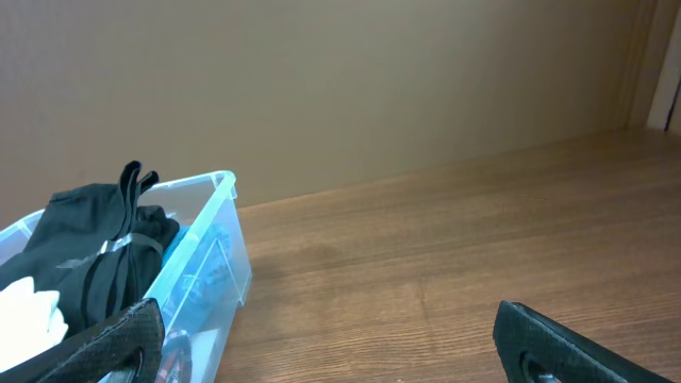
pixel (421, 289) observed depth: 36.4 cm
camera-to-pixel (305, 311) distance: 36.9 cm
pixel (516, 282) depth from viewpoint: 34.5 cm
